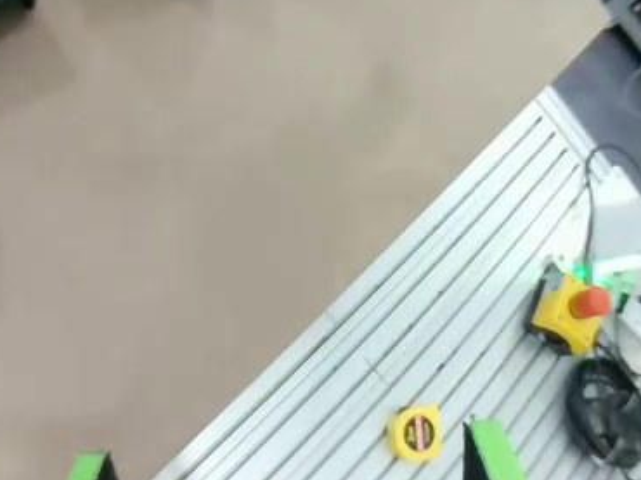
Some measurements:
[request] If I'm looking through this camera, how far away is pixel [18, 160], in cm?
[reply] 45.4 centimeters
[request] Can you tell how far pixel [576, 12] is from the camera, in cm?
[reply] 78.8 centimeters
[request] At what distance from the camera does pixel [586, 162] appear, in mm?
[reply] 902 millimeters
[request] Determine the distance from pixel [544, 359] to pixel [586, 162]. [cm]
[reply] 32.4 centimeters
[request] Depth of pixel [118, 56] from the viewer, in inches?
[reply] 20.2 inches
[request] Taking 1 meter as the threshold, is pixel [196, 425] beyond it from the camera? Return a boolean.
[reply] false
